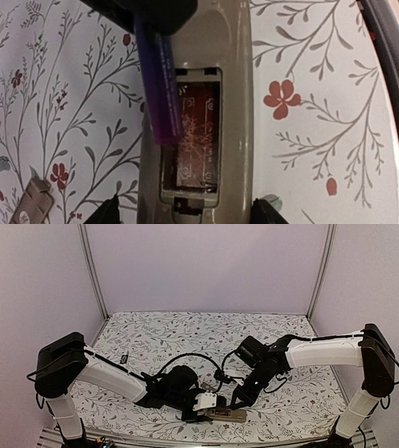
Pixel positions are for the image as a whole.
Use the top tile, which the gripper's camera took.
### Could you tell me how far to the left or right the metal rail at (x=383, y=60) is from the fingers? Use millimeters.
115 to the right

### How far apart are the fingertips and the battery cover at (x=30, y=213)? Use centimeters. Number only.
10.9

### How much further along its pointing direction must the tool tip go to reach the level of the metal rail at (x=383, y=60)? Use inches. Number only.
1.8

